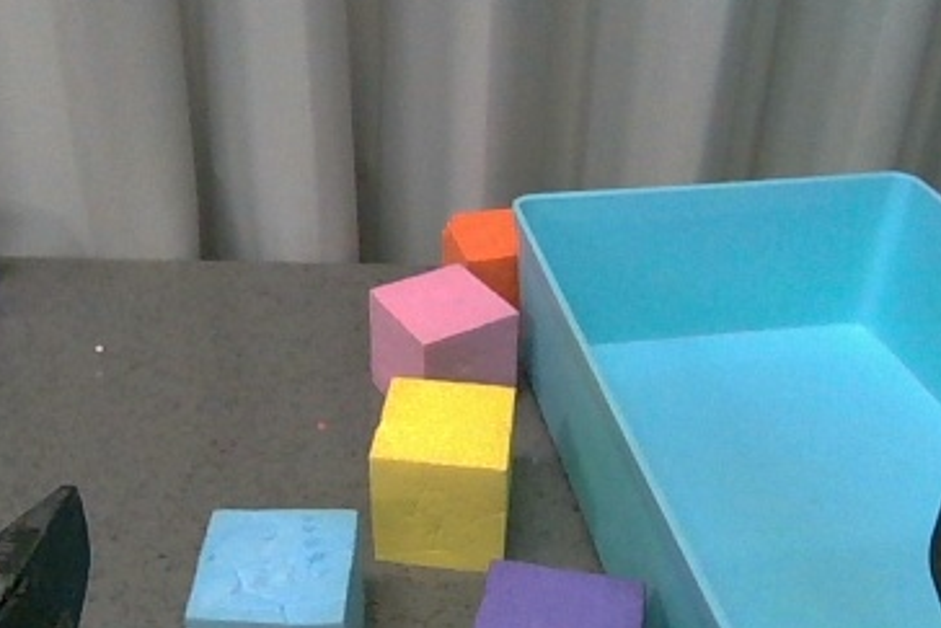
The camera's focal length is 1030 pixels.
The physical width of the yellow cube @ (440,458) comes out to 6.0 centimeters.
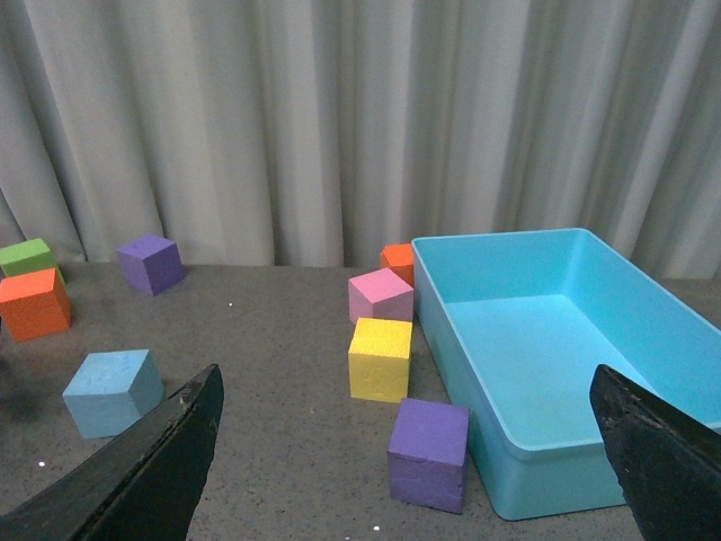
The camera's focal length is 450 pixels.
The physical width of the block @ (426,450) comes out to 5.9 centimeters.
